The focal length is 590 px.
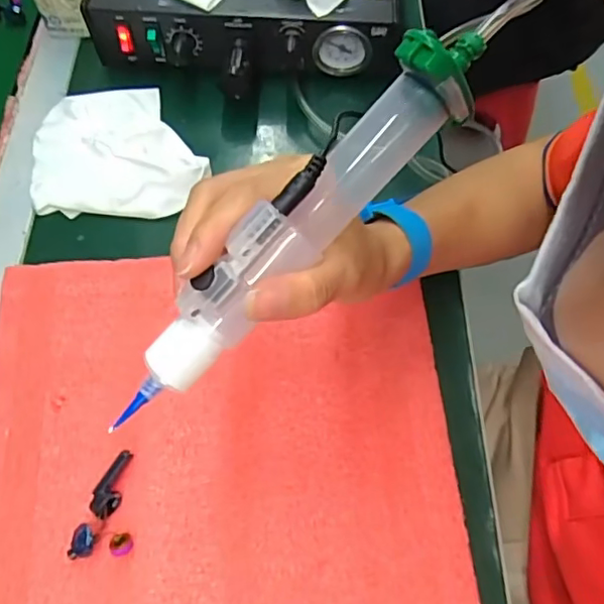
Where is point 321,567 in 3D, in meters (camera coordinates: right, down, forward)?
(0.010, 0.135, 0.316)

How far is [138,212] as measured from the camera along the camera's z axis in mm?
412

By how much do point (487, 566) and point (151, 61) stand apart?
1.366 feet

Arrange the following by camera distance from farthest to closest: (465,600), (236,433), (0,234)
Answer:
(0,234)
(236,433)
(465,600)

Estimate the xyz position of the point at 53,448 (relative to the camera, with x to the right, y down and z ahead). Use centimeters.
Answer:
(-14.0, 8.1, 34.0)

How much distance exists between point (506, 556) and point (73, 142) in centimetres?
40.5

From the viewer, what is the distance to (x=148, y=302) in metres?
0.375

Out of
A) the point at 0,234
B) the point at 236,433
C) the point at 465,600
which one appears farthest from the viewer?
the point at 0,234

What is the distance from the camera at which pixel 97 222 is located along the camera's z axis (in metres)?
0.414

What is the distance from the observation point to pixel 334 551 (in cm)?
31.9

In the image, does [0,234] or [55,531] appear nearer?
[55,531]

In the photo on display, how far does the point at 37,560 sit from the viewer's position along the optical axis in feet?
1.032

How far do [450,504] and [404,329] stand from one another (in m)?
0.102

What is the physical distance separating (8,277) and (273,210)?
23.9 centimetres

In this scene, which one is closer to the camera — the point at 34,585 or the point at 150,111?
the point at 34,585

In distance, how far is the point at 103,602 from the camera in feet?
1.009

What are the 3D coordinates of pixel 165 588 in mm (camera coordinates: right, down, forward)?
(-69, 144, 311)

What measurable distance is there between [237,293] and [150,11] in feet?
0.980

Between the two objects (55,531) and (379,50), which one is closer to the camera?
(55,531)

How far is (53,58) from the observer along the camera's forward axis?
0.483 metres

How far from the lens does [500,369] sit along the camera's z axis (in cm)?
52.7

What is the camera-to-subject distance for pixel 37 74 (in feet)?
1.553

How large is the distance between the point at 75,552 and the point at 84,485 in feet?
0.110
